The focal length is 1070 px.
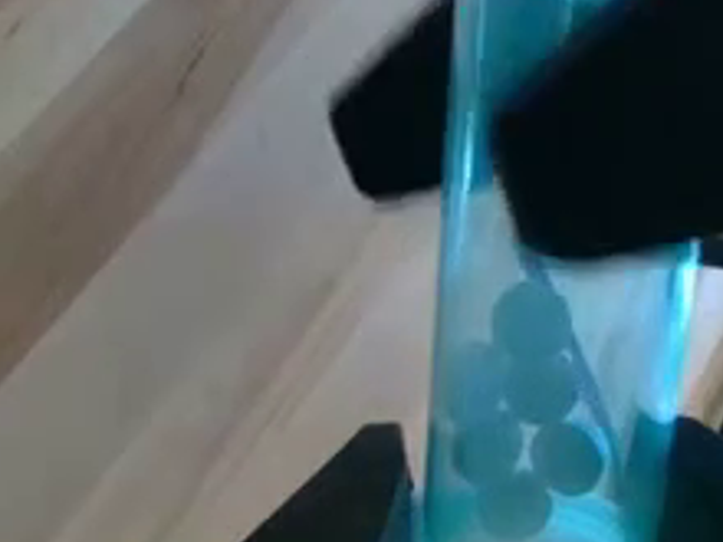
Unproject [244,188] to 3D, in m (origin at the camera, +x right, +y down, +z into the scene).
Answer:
(-0.036, -0.026, 0.345)

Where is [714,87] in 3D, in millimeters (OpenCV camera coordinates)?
(27, -14, 79)

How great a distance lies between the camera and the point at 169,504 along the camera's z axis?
13.44 inches

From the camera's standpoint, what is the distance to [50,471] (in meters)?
0.315

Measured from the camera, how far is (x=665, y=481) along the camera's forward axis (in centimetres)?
9.2

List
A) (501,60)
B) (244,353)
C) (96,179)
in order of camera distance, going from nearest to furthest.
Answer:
(501,60) → (96,179) → (244,353)

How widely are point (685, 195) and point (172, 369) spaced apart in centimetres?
27.0

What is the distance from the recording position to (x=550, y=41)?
87mm

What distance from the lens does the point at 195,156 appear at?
1.090ft

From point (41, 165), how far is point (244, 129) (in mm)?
67

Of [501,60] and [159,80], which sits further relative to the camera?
[159,80]

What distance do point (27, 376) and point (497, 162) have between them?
0.800 feet

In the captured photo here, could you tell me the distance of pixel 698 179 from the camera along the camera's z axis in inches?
3.18

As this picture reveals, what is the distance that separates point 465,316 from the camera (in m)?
0.096

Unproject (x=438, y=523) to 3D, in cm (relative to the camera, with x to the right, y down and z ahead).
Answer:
(0.7, 2.3, 9.6)

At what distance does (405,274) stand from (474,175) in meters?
0.301

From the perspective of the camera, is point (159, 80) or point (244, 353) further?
point (244, 353)

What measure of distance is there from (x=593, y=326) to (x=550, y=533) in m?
0.019

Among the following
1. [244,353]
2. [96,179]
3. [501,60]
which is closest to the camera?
[501,60]

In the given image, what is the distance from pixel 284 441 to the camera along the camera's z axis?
368mm

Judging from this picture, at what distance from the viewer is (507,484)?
93mm

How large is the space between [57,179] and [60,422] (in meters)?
0.070
